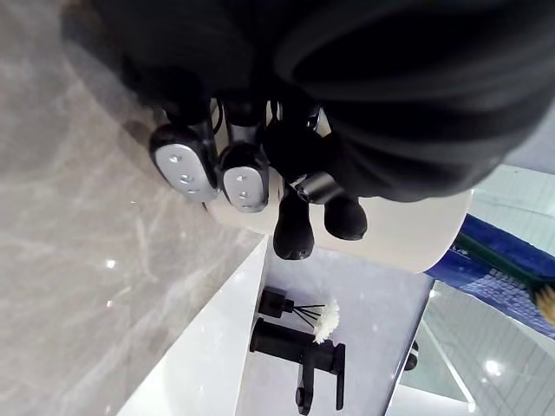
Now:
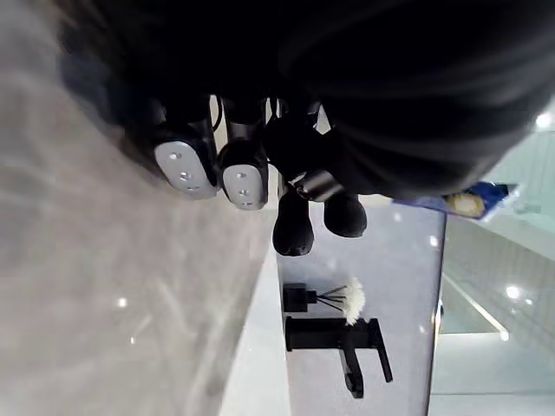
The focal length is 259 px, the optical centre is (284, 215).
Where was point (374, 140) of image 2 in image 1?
on the gripper
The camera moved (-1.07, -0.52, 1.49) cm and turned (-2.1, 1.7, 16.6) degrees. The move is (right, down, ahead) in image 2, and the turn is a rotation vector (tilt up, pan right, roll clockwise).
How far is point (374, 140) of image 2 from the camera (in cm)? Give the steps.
Match in image 1: it moves with the camera, so can't triangulate
Depth by eye ≈ 5.5 cm
